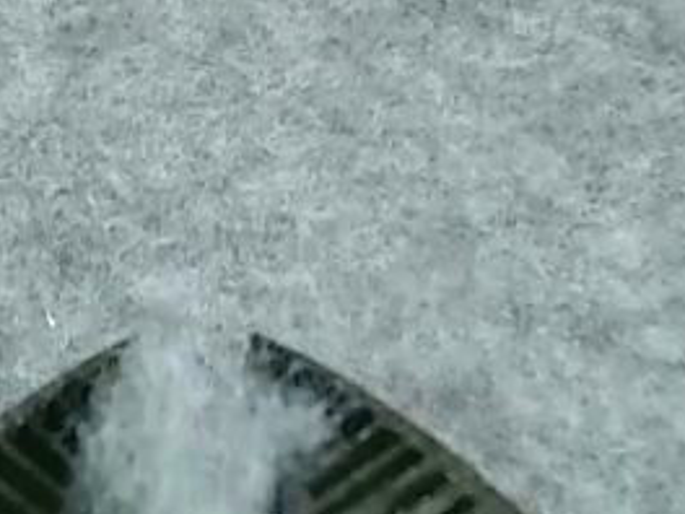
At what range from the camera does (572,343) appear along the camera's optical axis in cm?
17.6

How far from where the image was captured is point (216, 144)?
18.4 cm

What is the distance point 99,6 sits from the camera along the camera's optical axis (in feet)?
0.632

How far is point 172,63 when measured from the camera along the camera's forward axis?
7.45 inches

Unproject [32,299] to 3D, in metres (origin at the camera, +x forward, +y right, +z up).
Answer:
(0.175, -0.047, -0.007)

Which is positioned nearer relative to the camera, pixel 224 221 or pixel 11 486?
pixel 11 486

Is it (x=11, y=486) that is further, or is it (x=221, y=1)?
(x=221, y=1)

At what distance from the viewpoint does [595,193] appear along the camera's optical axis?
0.184 metres

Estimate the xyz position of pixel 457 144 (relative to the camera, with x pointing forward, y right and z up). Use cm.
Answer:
(18.6, 1.8, 1.8)

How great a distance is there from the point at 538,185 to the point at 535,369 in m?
0.029

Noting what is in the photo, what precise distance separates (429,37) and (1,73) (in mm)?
71

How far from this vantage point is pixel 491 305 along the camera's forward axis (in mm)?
177

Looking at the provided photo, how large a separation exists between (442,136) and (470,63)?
1.4cm

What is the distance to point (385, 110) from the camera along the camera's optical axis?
188mm

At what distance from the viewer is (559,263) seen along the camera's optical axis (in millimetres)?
180

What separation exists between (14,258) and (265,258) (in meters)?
0.039

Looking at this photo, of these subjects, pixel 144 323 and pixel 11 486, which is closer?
pixel 11 486

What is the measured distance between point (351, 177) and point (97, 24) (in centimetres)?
5.1

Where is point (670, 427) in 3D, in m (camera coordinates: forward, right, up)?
(0.172, 0.045, -0.024)

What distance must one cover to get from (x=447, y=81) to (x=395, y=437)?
0.088m

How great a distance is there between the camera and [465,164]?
185 millimetres
